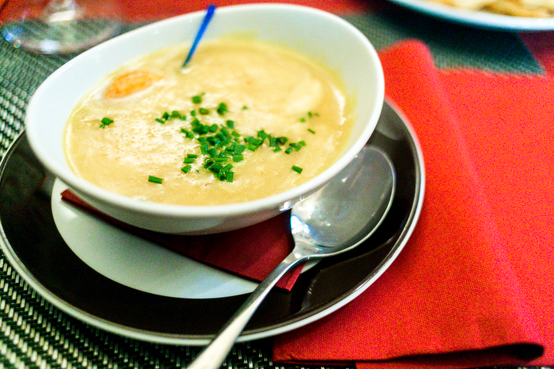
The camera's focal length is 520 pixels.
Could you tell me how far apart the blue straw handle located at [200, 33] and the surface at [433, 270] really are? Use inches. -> 6.6 in
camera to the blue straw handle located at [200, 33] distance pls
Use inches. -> 10.7 in
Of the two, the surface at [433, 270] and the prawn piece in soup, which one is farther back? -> the prawn piece in soup
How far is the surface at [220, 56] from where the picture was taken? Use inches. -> 10.9 in
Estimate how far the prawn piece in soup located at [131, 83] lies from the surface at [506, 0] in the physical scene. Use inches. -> 9.9 in
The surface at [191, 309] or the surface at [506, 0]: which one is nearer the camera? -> the surface at [191, 309]
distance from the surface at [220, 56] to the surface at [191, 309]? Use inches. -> 5.8 in
